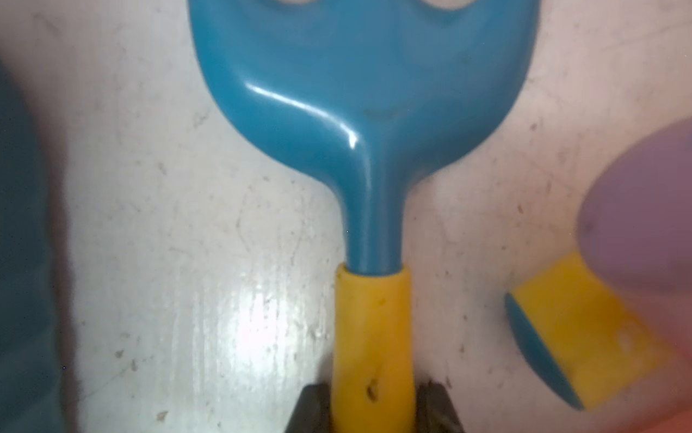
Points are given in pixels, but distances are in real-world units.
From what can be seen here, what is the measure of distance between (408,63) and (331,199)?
0.036 meters

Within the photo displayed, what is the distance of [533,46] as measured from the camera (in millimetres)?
77

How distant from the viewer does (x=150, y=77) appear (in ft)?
0.297

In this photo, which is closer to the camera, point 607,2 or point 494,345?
point 607,2

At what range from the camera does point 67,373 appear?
113 mm

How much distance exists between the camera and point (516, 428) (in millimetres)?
99

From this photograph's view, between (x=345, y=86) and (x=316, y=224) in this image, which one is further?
(x=316, y=224)

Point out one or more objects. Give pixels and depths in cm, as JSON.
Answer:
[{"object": "blue three-pronged plastic rake", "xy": [366, 58], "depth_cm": 7.3}, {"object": "table", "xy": [160, 268], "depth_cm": 10.2}]

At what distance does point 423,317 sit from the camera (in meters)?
0.097

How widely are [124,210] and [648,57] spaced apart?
0.131m

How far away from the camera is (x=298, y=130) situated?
0.247 ft

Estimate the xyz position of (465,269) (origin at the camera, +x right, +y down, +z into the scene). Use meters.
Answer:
(0.031, 0.013, 0.092)

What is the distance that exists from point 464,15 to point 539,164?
0.121 feet

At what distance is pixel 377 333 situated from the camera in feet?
0.253

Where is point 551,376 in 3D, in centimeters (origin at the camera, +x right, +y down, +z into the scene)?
(4.4, 3.2, 7.6)

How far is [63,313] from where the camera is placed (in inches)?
4.29

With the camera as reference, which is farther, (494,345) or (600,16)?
(494,345)

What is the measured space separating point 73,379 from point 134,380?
1.7 cm
